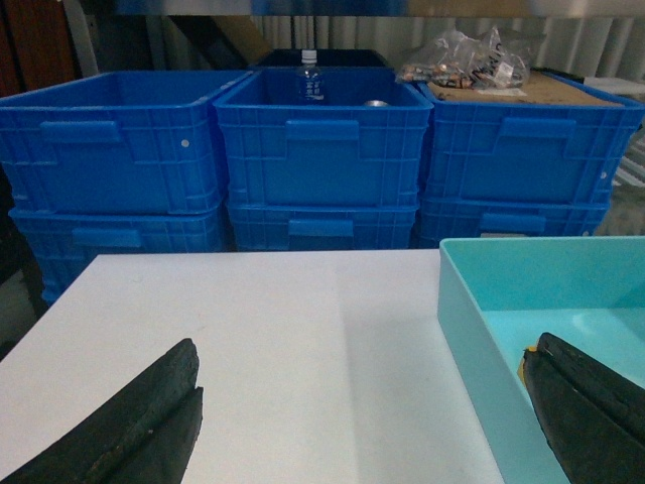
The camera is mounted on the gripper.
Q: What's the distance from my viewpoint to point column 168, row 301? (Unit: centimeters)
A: 52.1 cm
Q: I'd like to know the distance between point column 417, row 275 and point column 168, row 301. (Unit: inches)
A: 13.1 in
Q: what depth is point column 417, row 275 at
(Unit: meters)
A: 0.570 m
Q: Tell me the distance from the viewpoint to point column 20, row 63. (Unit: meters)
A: 0.813 m
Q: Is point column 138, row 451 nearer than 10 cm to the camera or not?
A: yes
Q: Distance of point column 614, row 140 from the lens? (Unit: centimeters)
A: 61.5 cm
